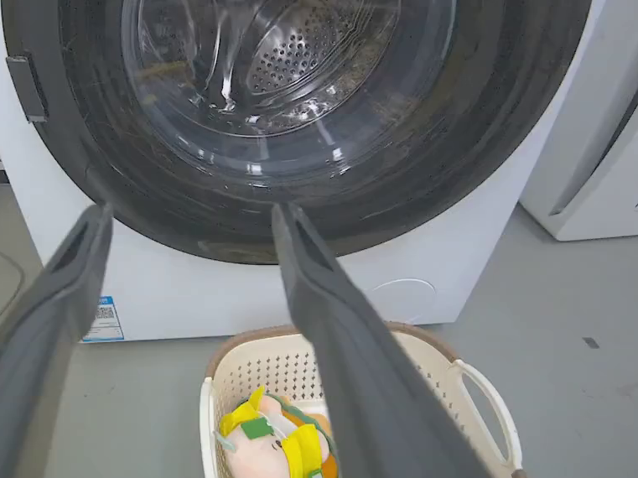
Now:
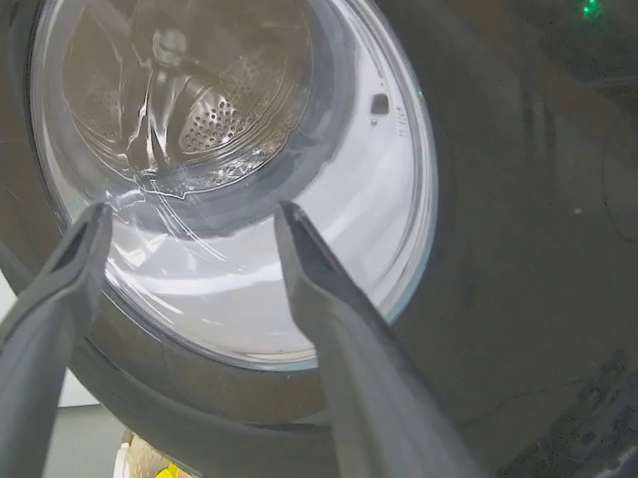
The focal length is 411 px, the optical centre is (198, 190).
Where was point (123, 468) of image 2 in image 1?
[208, 402]
